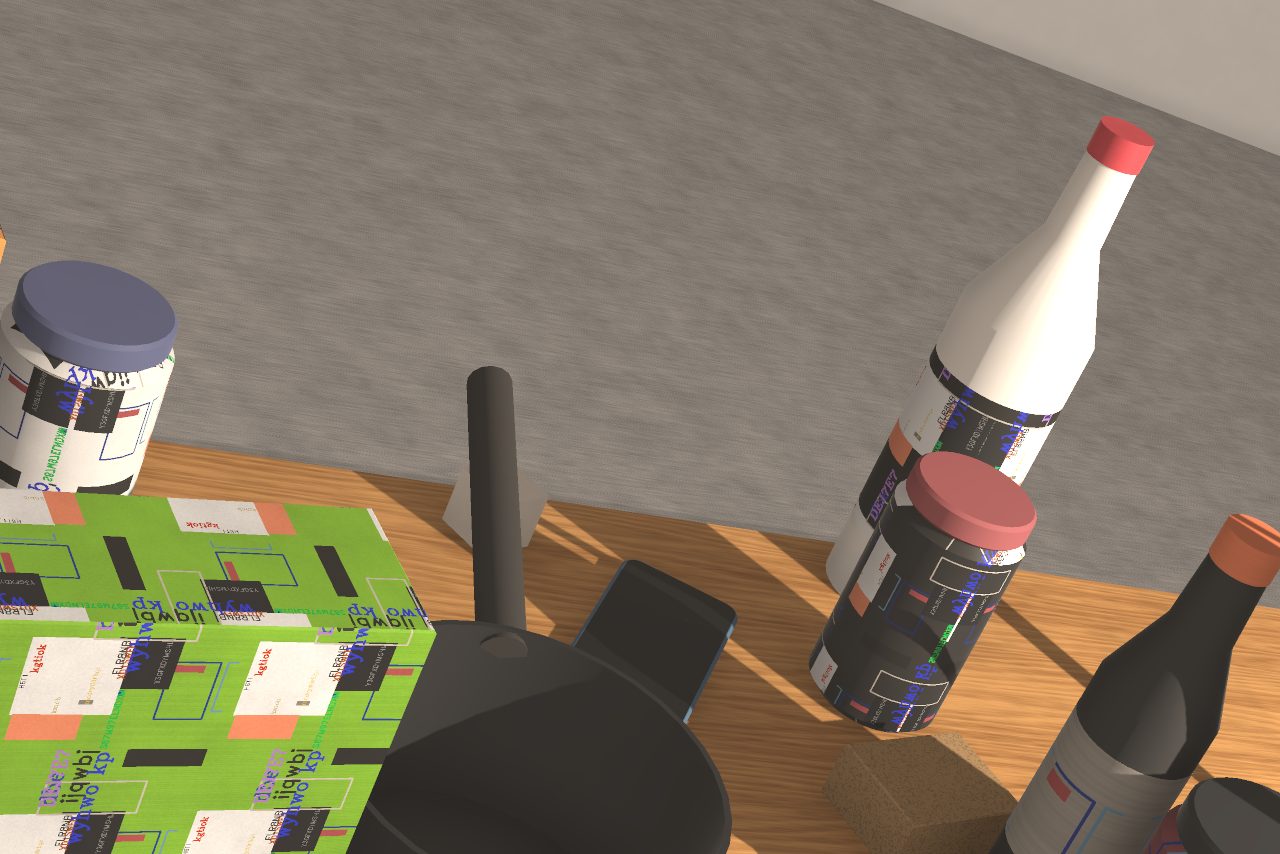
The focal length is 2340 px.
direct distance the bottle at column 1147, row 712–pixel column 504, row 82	8.2 ft
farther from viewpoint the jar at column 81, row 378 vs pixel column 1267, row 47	Pixel column 1267, row 47
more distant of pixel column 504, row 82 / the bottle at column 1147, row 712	Pixel column 504, row 82
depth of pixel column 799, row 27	13.6 ft
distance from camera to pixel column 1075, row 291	4.0 ft
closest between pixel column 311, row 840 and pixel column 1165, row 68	Pixel column 311, row 840
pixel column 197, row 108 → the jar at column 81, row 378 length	6.5 ft
